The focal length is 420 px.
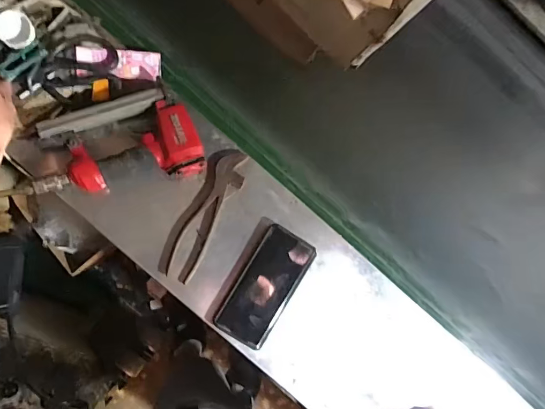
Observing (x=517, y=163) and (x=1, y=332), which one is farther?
(x=517, y=163)

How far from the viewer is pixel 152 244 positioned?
56.6 centimetres

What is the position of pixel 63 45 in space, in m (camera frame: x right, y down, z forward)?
(-0.287, -0.217, 0.555)

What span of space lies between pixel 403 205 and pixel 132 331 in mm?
997

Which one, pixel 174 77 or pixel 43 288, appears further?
pixel 43 288

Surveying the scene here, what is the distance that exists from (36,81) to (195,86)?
0.230 meters

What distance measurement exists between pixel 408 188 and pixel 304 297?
0.855 ft

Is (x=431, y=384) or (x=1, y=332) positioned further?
(x=431, y=384)

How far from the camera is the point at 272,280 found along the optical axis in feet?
1.997

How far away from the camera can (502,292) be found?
0.746 metres

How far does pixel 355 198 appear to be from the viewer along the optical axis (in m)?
0.717

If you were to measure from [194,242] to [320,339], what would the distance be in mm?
241

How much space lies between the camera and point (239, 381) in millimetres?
1308

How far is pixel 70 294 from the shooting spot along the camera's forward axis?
4.124ft

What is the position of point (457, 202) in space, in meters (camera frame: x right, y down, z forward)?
(0.300, 0.000, 0.754)

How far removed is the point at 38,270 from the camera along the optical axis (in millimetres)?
1192

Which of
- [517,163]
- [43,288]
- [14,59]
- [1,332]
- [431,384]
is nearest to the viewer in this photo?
[14,59]

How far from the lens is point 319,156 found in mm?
704

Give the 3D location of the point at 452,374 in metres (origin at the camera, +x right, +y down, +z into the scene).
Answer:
(0.274, 0.267, 0.685)

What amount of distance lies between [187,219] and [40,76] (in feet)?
0.915

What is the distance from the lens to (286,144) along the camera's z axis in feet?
2.245

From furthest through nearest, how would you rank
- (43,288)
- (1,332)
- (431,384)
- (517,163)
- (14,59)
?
(43,288), (517,163), (431,384), (1,332), (14,59)

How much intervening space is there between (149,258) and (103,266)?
2.862ft
